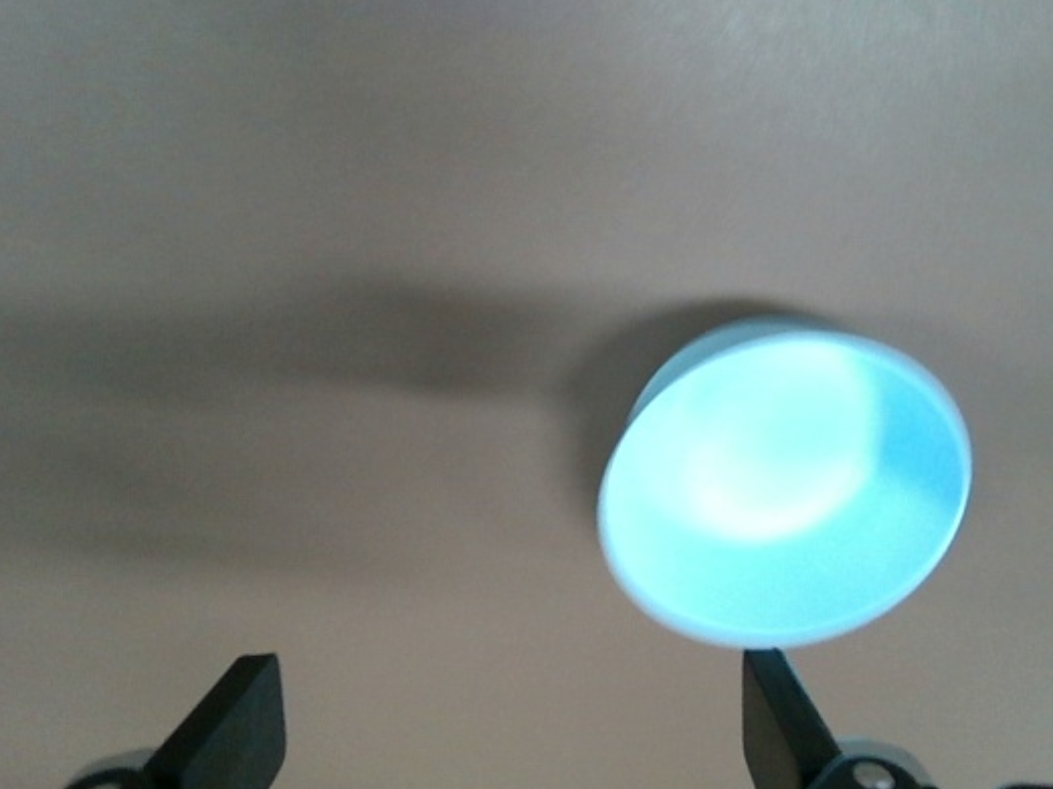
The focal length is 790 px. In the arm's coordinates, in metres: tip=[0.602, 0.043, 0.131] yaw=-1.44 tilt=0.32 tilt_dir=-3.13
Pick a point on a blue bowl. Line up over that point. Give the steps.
Blue bowl: at (789, 492)
Where the gripper would land: (545, 385)
Error right in the picture: about 0.093 m
Error up in the picture: about -0.040 m
Picture right, in the arm's axes = (cos(yaw), sin(yaw)) = (cos(-1.44), sin(-1.44)) = (0.130, -0.991)
Picture up, in the arm's axes = (-sin(yaw), cos(yaw)) = (0.991, 0.130)
Move = error right * picture right + error up * picture up = 0.093 * (0.130, -0.991) + (-0.040) * (0.991, 0.130) = (-0.028, -0.097) m
New position = tip + move = (0.602, 0.043) + (-0.028, -0.097) = (0.574, -0.054) m
Length of the move = sqrt((-0.028)^2 + (-0.097)^2) = 0.101 m
Already lined up (within 0.02 m)? 0.101 >= 0.02, so no
